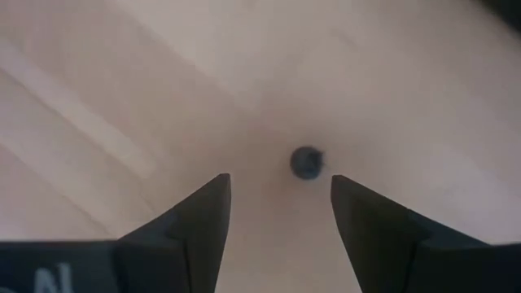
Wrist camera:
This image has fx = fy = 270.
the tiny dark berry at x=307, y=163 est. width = 15 mm
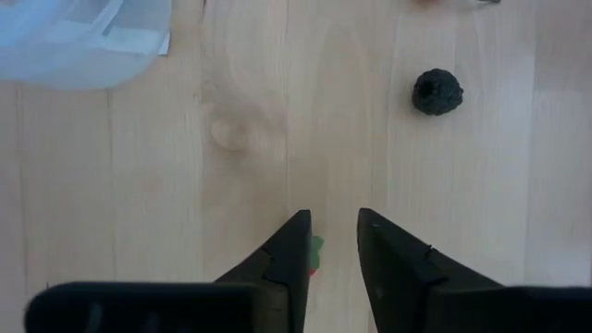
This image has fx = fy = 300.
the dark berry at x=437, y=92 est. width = 25 mm
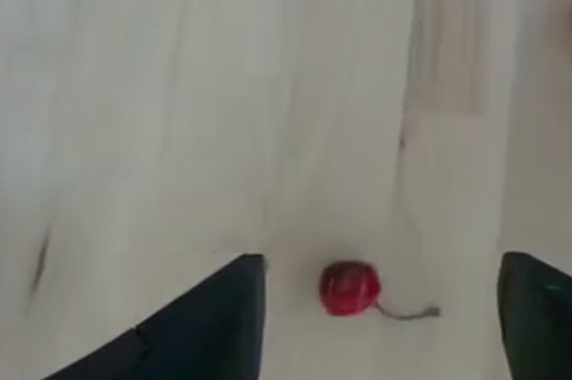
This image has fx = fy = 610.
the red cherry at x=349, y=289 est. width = 24 mm
